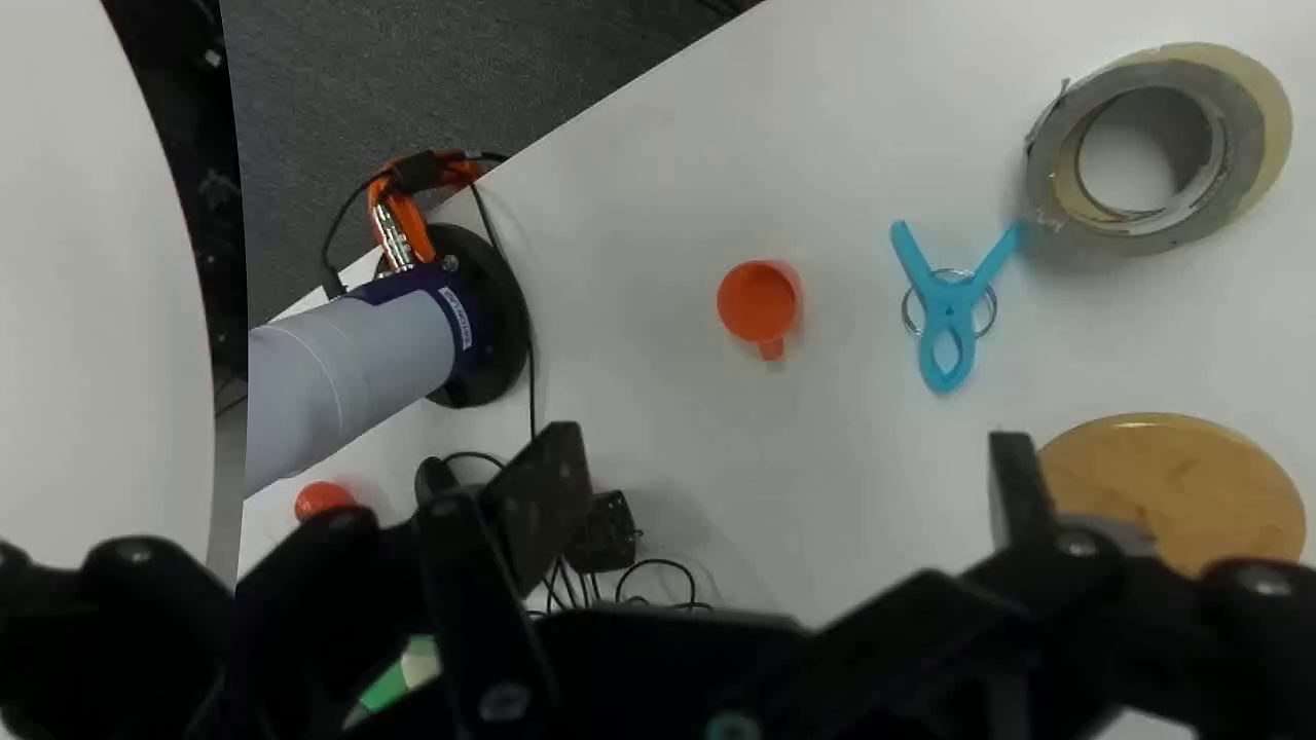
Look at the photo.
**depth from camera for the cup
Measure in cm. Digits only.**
52.4

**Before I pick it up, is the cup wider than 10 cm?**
no

